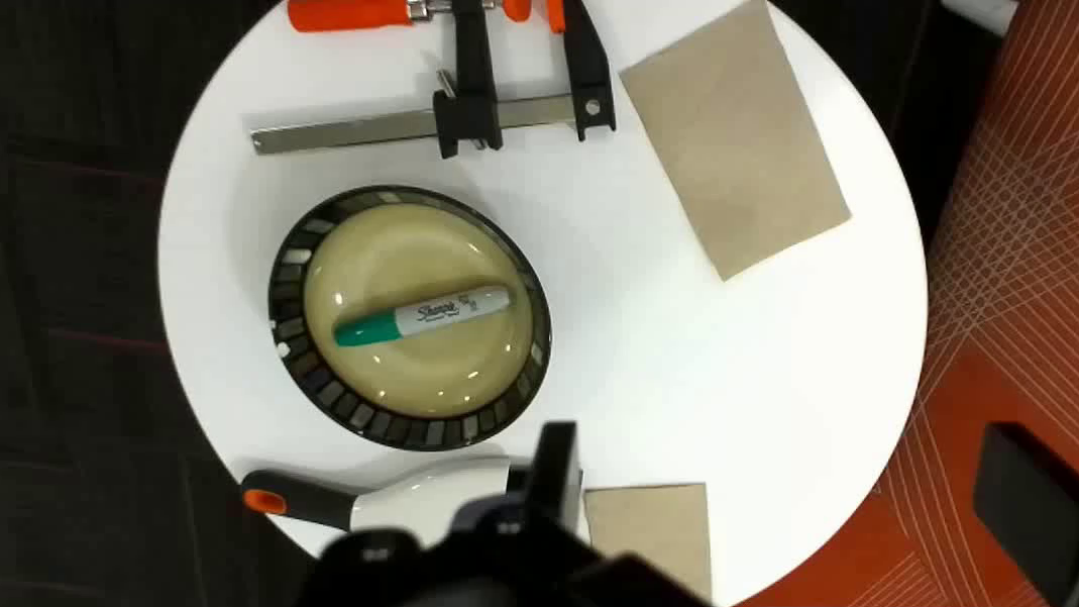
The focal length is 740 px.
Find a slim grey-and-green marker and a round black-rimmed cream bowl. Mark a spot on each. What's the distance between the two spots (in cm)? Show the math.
Slim grey-and-green marker: at (422, 316), depth ≈ 55.4 cm
Round black-rimmed cream bowl: at (433, 374), depth ≈ 59.3 cm
Offset across the image ≈ 4.3 cm
Depth offset = 59.3 − 55.4 = 3.9 cm
Straight-line distance = √(offset across the image² + depth offset²) = √(4.3² + 3.9²) = 5.8 cm
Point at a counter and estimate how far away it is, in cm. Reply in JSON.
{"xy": [690, 374], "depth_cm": 61.0}
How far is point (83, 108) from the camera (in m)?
1.200
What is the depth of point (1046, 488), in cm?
13.4
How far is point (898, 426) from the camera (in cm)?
63.4
